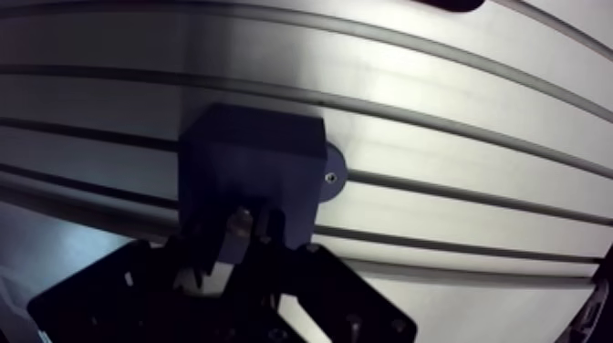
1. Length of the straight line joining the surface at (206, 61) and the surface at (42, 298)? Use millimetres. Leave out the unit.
173
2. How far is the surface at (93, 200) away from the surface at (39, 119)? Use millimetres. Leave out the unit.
86
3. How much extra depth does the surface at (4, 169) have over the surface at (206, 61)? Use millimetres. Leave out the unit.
42
